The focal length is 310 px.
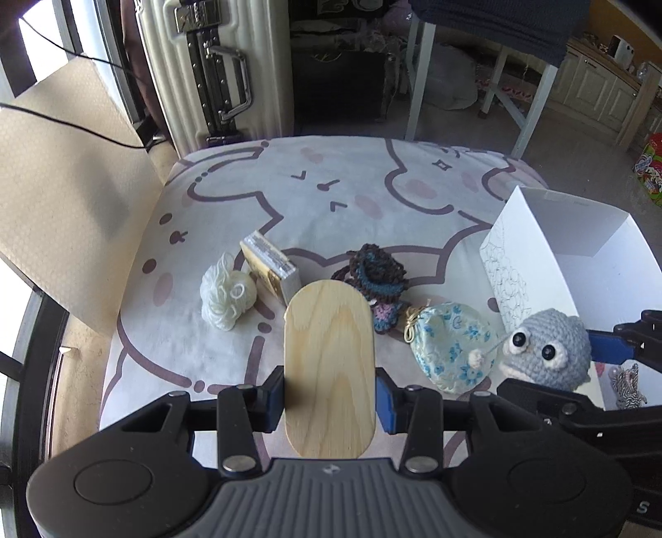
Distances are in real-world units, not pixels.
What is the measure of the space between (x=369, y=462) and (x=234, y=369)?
10.22 inches

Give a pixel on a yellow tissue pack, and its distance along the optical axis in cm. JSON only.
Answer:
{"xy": [271, 271], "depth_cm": 29.2}

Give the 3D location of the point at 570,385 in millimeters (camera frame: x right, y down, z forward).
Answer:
(118, 41, 113)

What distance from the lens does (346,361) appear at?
138 millimetres

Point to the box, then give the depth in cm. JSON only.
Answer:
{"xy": [579, 265], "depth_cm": 37.4}

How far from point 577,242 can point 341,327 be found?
1.459 ft

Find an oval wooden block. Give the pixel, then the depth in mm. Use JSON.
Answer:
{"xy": [330, 364], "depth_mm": 138}

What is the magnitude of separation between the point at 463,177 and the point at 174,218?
0.468 metres

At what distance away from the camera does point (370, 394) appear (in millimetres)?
135

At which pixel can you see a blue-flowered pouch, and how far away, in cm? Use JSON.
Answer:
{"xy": [451, 346], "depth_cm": 27.9}

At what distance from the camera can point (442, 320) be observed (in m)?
0.289

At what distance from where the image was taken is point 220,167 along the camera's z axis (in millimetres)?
454

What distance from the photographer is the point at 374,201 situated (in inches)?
16.31

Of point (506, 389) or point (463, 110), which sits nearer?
point (506, 389)

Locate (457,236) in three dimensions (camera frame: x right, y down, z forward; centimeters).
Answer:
(17.3, -8.9, 38.7)

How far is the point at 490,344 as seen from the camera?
0.929 ft

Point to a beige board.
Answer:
(62, 215)

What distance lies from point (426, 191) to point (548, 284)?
25.4cm

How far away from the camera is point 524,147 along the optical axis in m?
0.682

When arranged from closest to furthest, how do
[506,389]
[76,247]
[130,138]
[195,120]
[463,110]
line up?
1. [506,389]
2. [76,247]
3. [130,138]
4. [195,120]
5. [463,110]

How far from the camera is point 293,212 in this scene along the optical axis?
0.401 m

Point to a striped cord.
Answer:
(627,381)
